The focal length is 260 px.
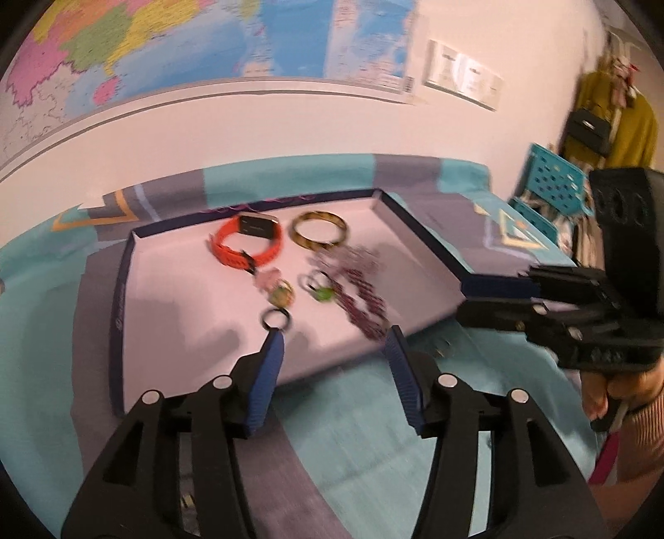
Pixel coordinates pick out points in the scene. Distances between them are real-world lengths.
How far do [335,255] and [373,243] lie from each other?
5.4 cm

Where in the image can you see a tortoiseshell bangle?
(318, 230)

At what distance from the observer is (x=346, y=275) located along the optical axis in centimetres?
23.5

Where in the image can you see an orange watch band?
[245,245]

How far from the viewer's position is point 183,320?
174mm

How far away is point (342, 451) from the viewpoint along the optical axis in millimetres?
128

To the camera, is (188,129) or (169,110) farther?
(188,129)

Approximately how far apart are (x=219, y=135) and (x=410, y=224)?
25.6 centimetres

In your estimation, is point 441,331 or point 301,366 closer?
point 301,366

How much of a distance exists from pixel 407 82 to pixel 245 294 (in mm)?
388

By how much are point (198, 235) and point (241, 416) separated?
0.222m

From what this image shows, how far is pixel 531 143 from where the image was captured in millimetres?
584

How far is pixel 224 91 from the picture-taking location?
226 millimetres

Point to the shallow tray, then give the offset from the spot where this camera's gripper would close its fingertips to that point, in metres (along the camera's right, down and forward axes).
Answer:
(166,299), offset (-0.143, -0.008, 0.053)

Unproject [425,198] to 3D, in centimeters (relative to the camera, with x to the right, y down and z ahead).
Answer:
(14.5, -11.0, 37.9)

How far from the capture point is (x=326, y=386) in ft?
0.526

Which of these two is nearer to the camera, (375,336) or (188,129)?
(375,336)

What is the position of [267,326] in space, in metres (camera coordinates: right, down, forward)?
(-0.050, 0.044, 0.185)

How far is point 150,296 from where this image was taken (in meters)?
0.182

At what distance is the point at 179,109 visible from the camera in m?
0.213
